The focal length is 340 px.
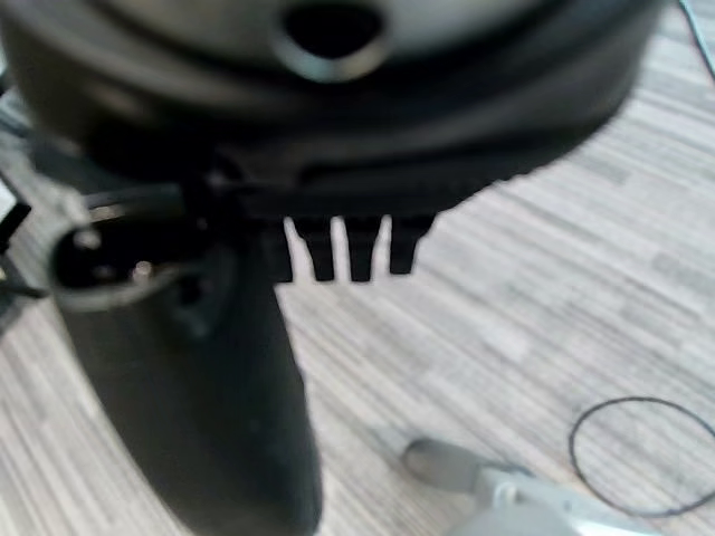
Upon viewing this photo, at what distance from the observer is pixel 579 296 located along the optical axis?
1.925 feet

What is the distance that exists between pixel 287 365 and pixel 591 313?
2.126ft

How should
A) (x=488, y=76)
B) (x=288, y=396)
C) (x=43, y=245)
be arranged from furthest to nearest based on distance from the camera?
(x=43, y=245)
(x=288, y=396)
(x=488, y=76)

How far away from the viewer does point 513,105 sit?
0.049m

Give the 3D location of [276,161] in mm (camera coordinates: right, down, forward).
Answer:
(-13, -19, 54)

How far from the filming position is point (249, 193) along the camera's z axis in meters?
0.061

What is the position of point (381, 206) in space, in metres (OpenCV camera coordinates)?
(0.005, -0.015, 0.069)

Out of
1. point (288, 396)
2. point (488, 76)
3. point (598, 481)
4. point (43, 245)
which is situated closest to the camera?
point (488, 76)

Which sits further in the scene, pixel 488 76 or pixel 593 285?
pixel 593 285

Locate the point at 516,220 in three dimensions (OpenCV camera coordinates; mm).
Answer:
(305, -112, 649)

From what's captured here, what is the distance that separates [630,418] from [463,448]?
0.844ft

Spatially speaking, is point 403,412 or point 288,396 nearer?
point 288,396

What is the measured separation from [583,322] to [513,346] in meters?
0.123

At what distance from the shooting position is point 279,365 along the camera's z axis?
0.241 feet

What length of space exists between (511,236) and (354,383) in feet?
1.331

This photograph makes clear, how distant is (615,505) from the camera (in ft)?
1.604

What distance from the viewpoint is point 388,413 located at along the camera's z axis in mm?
592

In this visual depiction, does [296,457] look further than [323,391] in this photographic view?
No

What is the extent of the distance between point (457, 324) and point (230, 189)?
1.960ft

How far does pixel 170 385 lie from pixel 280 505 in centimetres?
4.7

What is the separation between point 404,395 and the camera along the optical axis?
59.4 centimetres

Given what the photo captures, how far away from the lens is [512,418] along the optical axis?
548 millimetres

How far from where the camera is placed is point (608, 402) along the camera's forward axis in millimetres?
529
